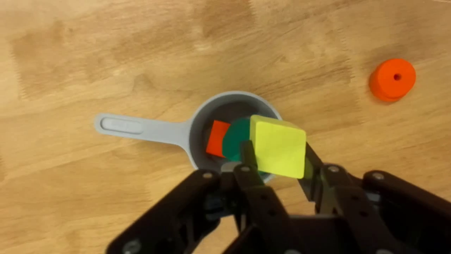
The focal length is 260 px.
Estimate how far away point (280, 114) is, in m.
0.276
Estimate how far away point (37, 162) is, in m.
0.294
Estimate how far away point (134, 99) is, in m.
0.284
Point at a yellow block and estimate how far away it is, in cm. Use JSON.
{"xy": [280, 146], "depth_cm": 14.6}
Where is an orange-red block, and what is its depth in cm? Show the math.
Pixel: (217, 138)
Opposite edges: (214, 155), (221, 121)
Span in the image = sqrt((221 - 214)^2 + (155 - 121)^2) = 35 px
True span: about 3.3 cm
Depth = focal length * true span / span in the image = 260 * 3.3 / 35 = 24.5 cm
